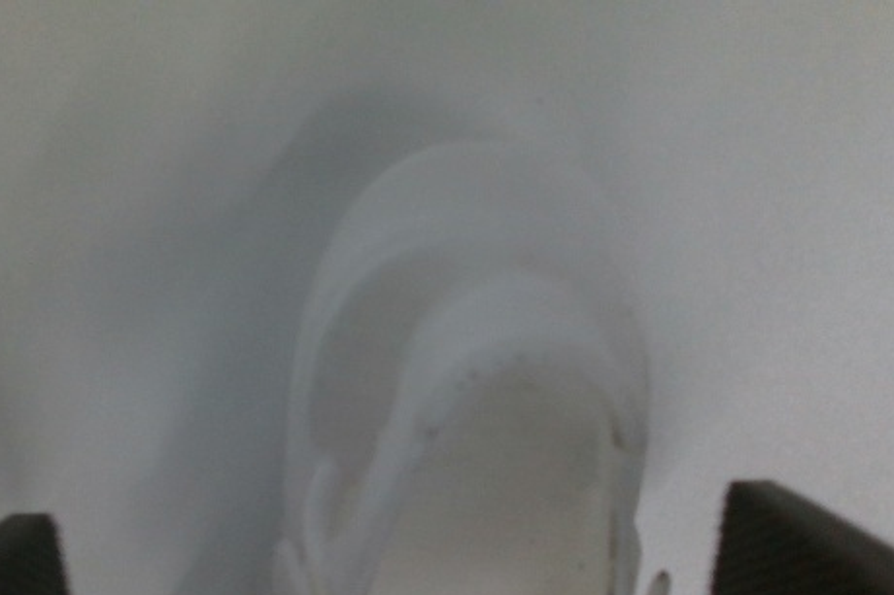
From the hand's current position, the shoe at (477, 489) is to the right.
